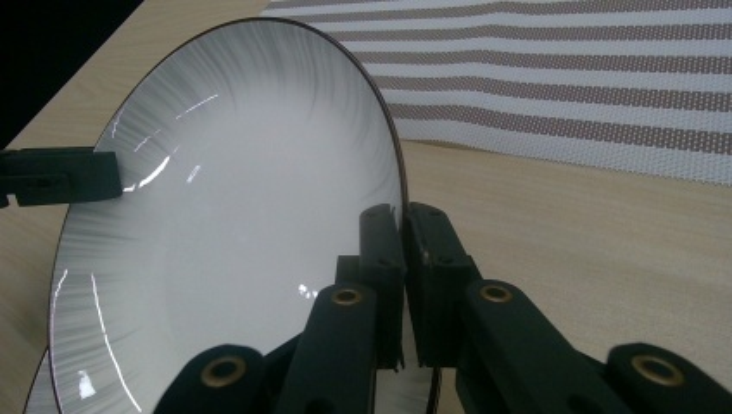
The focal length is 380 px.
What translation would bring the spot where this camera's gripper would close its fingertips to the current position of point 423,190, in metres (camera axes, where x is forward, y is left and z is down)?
(0.082, -0.022, -0.017)

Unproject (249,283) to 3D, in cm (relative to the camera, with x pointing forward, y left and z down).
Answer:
(17.1, 5.3, 3.4)

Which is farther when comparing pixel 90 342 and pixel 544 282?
pixel 90 342

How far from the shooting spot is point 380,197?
0.456ft

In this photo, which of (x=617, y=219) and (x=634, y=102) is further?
(x=634, y=102)

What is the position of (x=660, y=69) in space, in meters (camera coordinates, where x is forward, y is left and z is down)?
(0.181, -0.144, -0.068)

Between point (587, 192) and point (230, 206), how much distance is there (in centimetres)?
16.4

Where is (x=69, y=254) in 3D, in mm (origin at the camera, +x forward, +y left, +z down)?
(184, 146, 23)

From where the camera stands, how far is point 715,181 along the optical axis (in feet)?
0.49

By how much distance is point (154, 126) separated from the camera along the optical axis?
0.607 feet

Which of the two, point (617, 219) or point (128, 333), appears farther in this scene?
point (128, 333)

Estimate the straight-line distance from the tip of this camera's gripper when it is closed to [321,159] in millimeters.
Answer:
65

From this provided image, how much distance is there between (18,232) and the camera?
0.31 metres

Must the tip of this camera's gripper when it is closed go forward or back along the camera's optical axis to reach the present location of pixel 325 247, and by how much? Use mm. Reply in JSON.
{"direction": "forward", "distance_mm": 46}

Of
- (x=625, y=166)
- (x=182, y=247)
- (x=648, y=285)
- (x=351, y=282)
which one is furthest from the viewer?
(x=182, y=247)

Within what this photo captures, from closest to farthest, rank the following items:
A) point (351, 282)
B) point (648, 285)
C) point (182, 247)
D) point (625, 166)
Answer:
point (351, 282) → point (648, 285) → point (625, 166) → point (182, 247)

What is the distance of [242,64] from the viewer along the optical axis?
174 millimetres

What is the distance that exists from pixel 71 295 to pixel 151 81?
11.0 cm

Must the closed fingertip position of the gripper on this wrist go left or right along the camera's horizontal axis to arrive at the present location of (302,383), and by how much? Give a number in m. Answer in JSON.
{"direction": "left", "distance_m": 0.017}

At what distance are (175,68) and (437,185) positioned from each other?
140 mm

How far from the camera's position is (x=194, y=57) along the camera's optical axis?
0.579 ft

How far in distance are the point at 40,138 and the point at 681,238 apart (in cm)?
51.4

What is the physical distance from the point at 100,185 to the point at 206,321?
83 mm

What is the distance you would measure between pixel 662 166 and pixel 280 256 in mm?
170

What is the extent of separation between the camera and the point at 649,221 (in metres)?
0.15

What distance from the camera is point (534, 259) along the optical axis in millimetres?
159

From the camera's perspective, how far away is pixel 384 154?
13.8 centimetres
